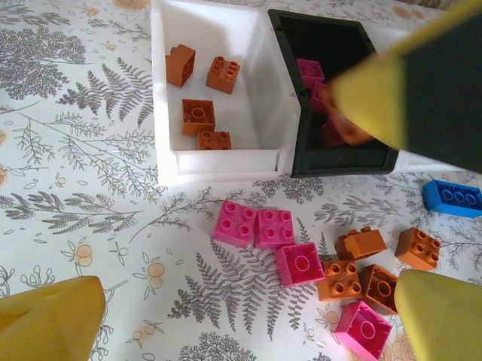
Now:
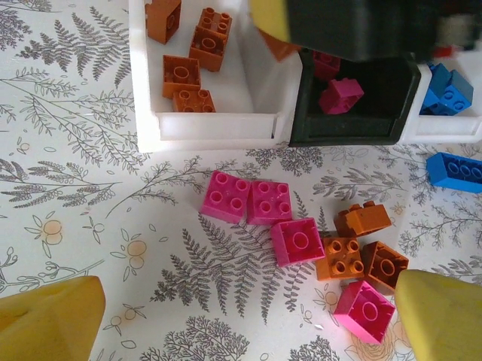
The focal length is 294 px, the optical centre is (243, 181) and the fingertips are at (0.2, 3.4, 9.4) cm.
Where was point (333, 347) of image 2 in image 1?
out of view
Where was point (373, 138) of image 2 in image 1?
[369, 168]
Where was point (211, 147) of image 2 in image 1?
[221, 180]
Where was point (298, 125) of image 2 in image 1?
[299, 158]
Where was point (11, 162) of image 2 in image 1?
[50, 194]
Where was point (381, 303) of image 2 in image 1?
[378, 322]
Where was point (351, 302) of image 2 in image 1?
[350, 321]
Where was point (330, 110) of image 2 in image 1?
[329, 143]
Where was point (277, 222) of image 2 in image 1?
[281, 247]
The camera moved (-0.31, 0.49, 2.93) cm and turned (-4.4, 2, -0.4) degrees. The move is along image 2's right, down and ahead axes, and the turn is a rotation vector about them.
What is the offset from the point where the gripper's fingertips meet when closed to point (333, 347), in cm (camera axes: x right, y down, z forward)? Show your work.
In image 1: out of view, so can't triangulate
Depth ≈ 21.8 cm
Right of the camera ≈ 6.7 cm
Down from the camera ≈ 12.5 cm
From the fingertips = (right, down, depth) - fingertips = (6.7, 12.5, 21.8) - (0.2, 3.4, 9.4) = (6.5, 9.1, 12.4) cm
Between the fingers? no
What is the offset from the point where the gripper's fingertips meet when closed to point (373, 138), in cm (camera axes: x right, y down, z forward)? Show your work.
In image 1: (369, 168)
Lens distortion: small
With the camera's turn undone = (369, 168) rotated by (4.4, -2, 0.4) degrees = (358, 146)
Disparity in x = 358 - 373 = -15 px
Pixels from centre = 358 - 243 = 115 px
Depth = (focal length × move right - pixels from centre × move ahead) / disparity = (294 × (-0.31) - 115 × 2.93) / (-15) = (-91.14 - 336.95) / (-15) = -428.09 / (-15) = 28.5 cm
Right of the camera = (x - centre x) × depth / focal length = (373 - 243) × 28.5 / 294 = 12.6 cm
Down from the camera = (y - centre y) × depth / focal length = (138 - 181) × 28.5 / 294 = -4.2 cm
From the fingertips = (right, down, depth) - fingertips = (12.6, -4.2, 28.5) - (0.2, 3.4, 9.4) = (12.4, -7.6, 19.1) cm
Between the fingers? no
